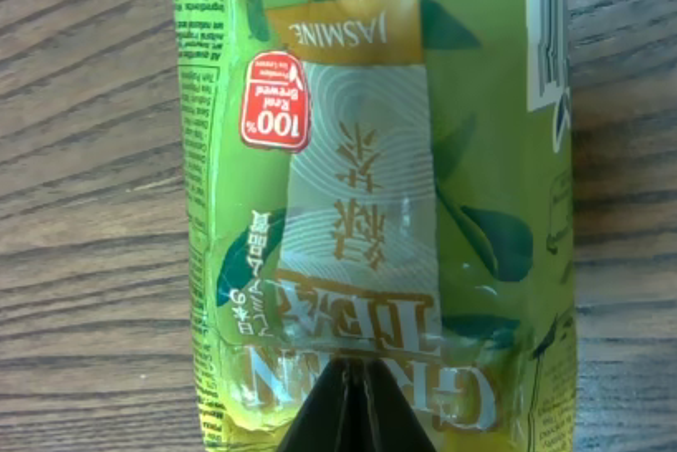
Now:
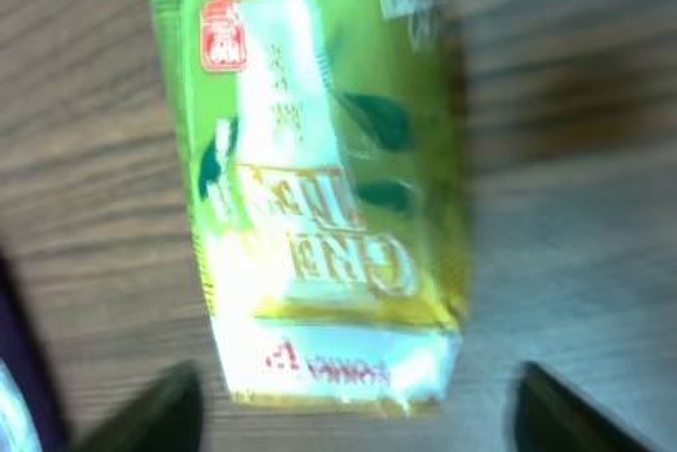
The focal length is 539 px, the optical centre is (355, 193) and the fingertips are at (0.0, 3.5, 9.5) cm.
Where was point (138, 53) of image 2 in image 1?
[154, 131]
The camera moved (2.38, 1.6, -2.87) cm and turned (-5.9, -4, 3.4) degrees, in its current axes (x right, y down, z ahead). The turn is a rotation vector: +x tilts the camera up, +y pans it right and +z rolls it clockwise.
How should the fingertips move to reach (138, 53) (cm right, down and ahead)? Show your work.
In image 1: (154, 131)
Lens distortion: small
Without the rotation = (154, 131) rotated by (5.9, 4, -3.4) degrees = (188, 87)
Disparity in x = 188 - 138 = 50 px
Pixels from centre = 188 - 355 = -167 px
Depth = (focal length * move right - pixels from centre * move ahead) / disparity = (539 * 2.38 - (-167) * (-2.87)) / 50 = (1282.82 - 479.29) / 50 = 803.53 / 50 = 16.1 cm
Right of the camera = (x - centre x) * depth / focal length = (138 - 355) * 16.1 / 539 = -6.5 cm
Down from the camera = (y - centre y) * depth / focal length = (53 - 193) * 16.1 / 539 = -4.2 cm
Offset = (right, down, depth) - fingertips = (-6.5, -4.2, 16.1) - (0.0, 3.5, 9.5) = (-6.5, -7.7, 6.6) cm
Would closing now pinch that exact spot? no
